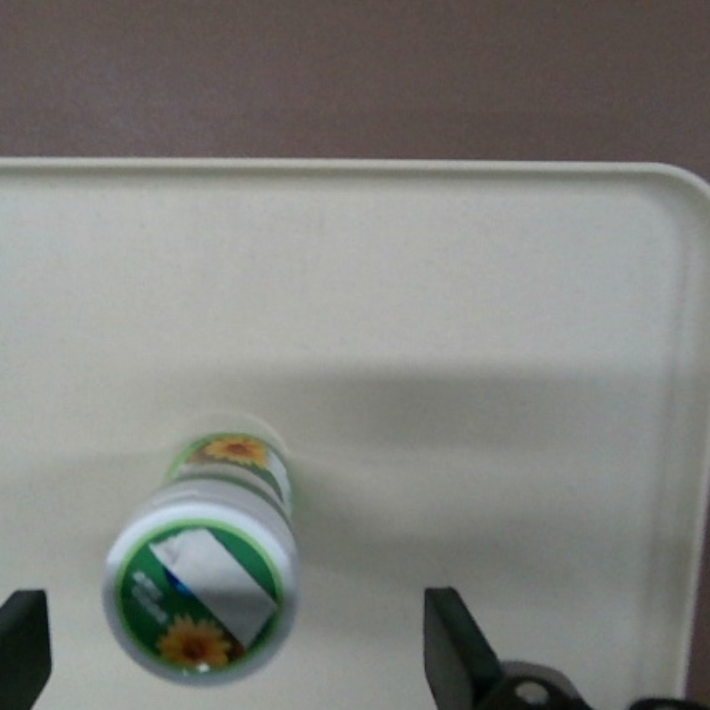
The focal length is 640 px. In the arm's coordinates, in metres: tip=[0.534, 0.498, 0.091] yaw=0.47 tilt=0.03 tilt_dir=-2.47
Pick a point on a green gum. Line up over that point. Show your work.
Green gum: pixel (203, 593)
Where the gripper would land: (239, 593)
Error right in the picture ≈ -0.008 m
Error up in the picture ≈ 0.005 m
Picture right, in the arm's axes = (cos(yaw), sin(yaw)) = (cos(0.47), sin(0.47)) = (0.892, 0.453)
Picture up, in the arm's axes = (-sin(yaw), cos(yaw)) = (-0.453, 0.892)
Move = error right × picture right + error up × picture up = -0.008 × (0.892, 0.453) + 0.005 × (-0.453, 0.892) = (-0.009, 0.001) m
Target = tip + move = (0.534, 0.498) + (-0.009, 0.001) = (0.525, 0.499) m
Length of the move = √((-0.009)² + 0.001²) = 0.009 m
Lined up before moving (within 0.02 m)? 0.009 < 0.02, so yes
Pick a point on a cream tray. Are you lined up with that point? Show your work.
Cream tray: pixel (488, 307)
Where the gripper would land: (239, 593)
Error right in the picture ≈ 0.086 m
Error up in the picture ≈ 0.064 m
Picture right, in the arm's axes = (cos(yaw), sin(yaw)) = (cos(0.47), sin(0.47)) = (0.892, 0.453)
Picture up, in the arm's axes = (-sin(yaw), cos(yaw)) = (-0.453, 0.892)
Move = error right × picture right + error up × picture up = 0.086 × (0.892, 0.453) + 0.064 × (-0.453, 0.892) = (0.048, 0.096) m
Target = tip + move = (0.534, 0.498) + (0.048, 0.096) = (0.582, 0.594) m
Length of the move = √(0.048² + 0.096²) = 0.107 m
Lined up (within 0.02 m)? 0.107 ≥ 0.02, so no
